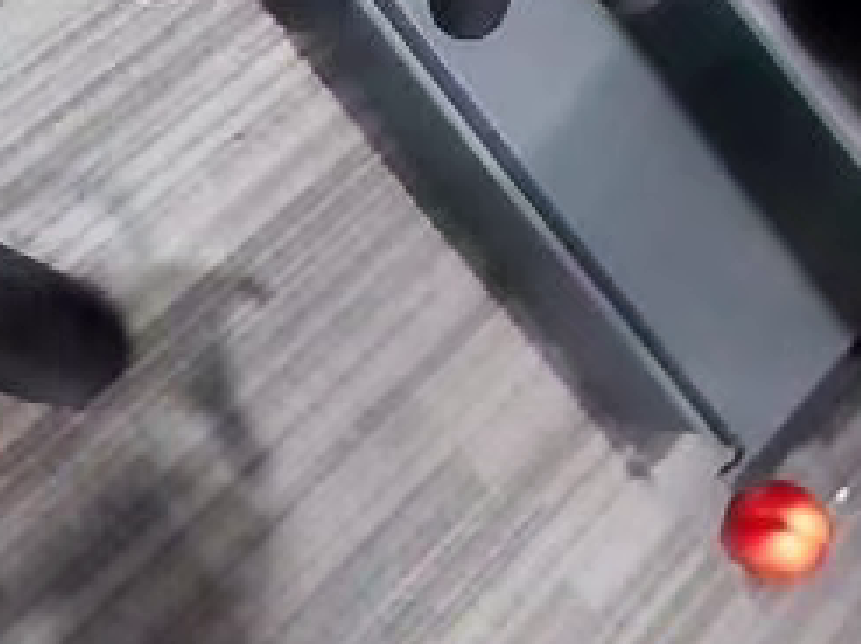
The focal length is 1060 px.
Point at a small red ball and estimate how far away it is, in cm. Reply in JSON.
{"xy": [778, 523], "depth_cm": 65.0}
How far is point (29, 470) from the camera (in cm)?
55.8
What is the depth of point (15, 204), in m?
0.565
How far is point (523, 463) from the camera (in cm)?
64.7
